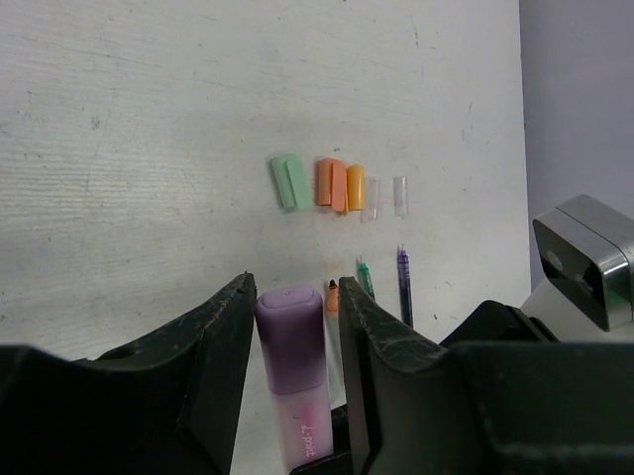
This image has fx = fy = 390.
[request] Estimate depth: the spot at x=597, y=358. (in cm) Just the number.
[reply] 3.4
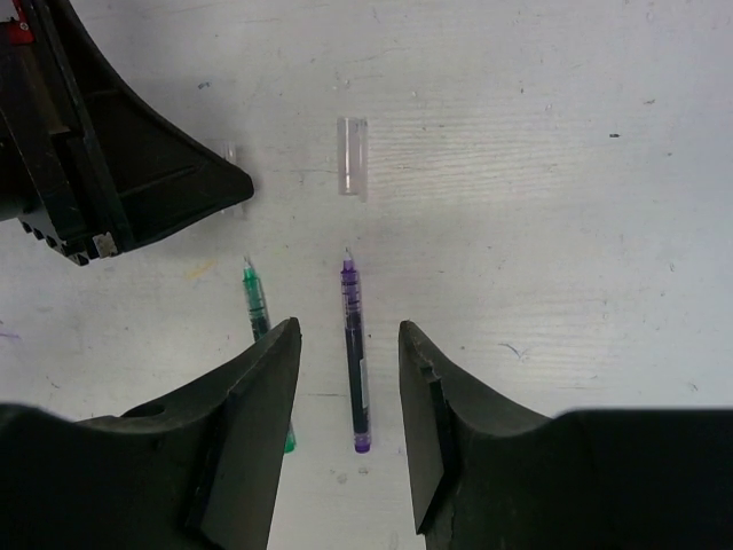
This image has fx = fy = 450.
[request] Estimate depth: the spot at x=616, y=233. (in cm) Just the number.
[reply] 23.2
